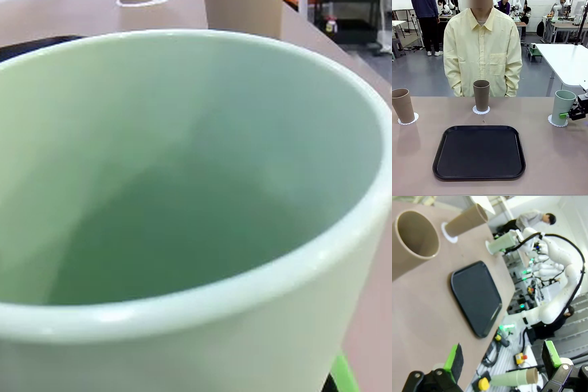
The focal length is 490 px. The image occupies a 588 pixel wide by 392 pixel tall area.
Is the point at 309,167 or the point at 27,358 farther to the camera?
the point at 309,167

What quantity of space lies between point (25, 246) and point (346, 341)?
0.170m

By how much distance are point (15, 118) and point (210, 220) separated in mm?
55

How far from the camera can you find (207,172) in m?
0.119

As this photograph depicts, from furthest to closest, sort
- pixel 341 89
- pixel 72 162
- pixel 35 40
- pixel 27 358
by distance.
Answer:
pixel 35 40 > pixel 72 162 > pixel 341 89 > pixel 27 358

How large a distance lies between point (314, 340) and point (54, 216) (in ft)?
0.243

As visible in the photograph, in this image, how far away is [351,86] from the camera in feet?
0.277

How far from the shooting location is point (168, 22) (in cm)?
65.4

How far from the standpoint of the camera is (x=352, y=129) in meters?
0.085

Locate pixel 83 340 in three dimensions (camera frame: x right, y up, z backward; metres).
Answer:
(-0.011, -0.014, -0.046)

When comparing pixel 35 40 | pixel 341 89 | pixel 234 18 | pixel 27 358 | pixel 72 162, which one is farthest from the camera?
pixel 35 40

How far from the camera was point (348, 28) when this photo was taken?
296.0cm

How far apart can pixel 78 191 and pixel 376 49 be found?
3.159 metres

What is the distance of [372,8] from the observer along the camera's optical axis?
2897mm

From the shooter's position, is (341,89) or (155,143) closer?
(341,89)

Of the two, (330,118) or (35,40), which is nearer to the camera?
(330,118)

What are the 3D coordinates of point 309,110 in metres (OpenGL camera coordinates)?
(0.023, 0.017, -0.096)

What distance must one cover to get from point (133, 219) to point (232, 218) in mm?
26

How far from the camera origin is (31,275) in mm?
114

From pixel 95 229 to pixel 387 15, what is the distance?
11.114ft

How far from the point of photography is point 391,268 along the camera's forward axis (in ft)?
0.849

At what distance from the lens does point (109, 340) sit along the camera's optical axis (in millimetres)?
46

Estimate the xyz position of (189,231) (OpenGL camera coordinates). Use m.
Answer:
(-0.002, -0.009, -0.129)
